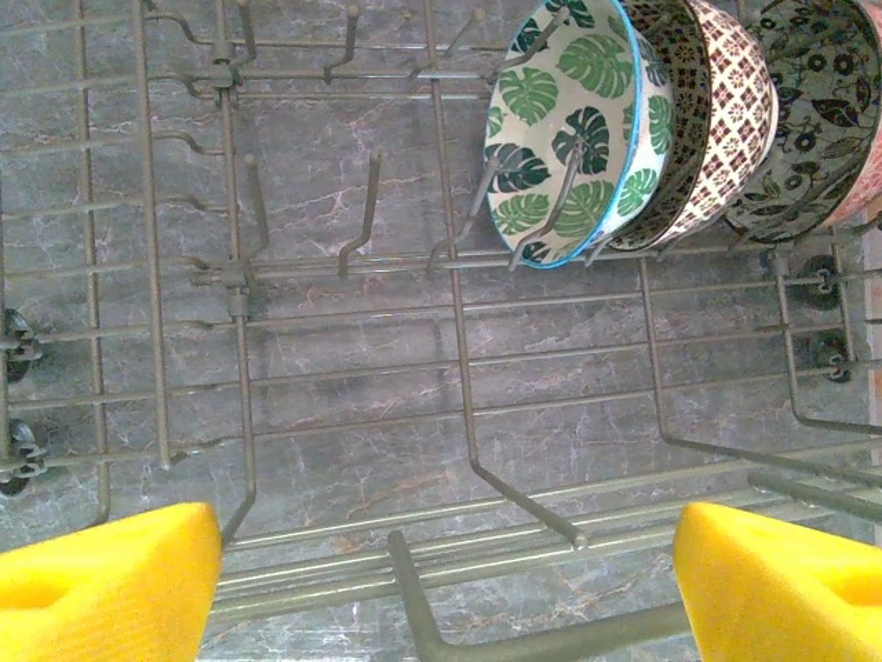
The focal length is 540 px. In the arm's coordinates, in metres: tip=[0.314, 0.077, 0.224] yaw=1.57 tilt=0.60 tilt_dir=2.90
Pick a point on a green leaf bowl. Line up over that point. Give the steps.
Green leaf bowl: pixel (565, 133)
Where the gripper would land: (387, 437)
Error right in the image ≈ 0.095 m
Error up in the image ≈ 0.167 m
Image right, in the arm's axes = (cos(yaw), sin(yaw)) = (cos(1.57), sin(1.57)) = (0.001, 1.000)
Image up, in the arm's axes = (-sin(yaw), cos(yaw)) = (-1.000, 0.001)
Move = error right · image right + error up · image up = 0.095 · (0.001, 1.000) + 0.167 · (-1.000, 0.001) = (-0.167, 0.095) m
Goal = tip + move = (0.314, 0.077) + (-0.167, 0.095) = (0.147, 0.172) m
Distance to move = √((-0.167)² + 0.095²) = 0.192 m
Lined up before the move (within 0.02 m)? 0.192 ≥ 0.02, so no
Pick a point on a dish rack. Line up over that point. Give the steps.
Dish rack: pixel (462, 357)
Where the gripper would land: (387, 437)
Error right in the image ≈ 0.036 m
Error up in the image ≈ 0.042 m
Image right, in the arm's axes = (cos(yaw), sin(yaw)) = (cos(1.57), sin(1.57)) = (0.001, 1.000)
Image up, in the arm's axes = (-sin(yaw), cos(yaw)) = (-1.000, 0.001)
Move = error right · image right + error up · image up = 0.036 · (0.001, 1.000) + 0.042 · (-1.000, 0.001) = (-0.042, 0.036) m
Goal = tip + move = (0.314, 0.077) + (-0.042, 0.036) = (0.272, 0.113) m
Distance to move = √((-0.042)² + 0.036²) = 0.055 m
Lined up before the move (within 0.02 m)? 0.055 ≥ 0.02, so no
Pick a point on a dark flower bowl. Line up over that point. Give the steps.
Dark flower bowl: pixel (813, 102)
Where the gripper would land: (387, 437)
Error right in the image ≈ 0.228 m
Error up in the image ≈ 0.181 m
Image right, in the arm's axes = (cos(yaw), sin(yaw)) = (cos(1.57), sin(1.57)) = (0.001, 1.000)
Image up, in the arm's axes = (-sin(yaw), cos(yaw)) = (-1.000, 0.001)
Move = error right · image right + error up · image up = 0.228 · (0.001, 1.000) + 0.181 · (-1.000, 0.001) = (-0.181, 0.228) m
Goal = tip + move = (0.314, 0.077) + (-0.181, 0.228) = (0.133, 0.305) m
Distance to move = √((-0.181)² + 0.228²) = 0.291 m
Lined up before the move (within 0.02 m)? 0.291 ≥ 0.02, so no
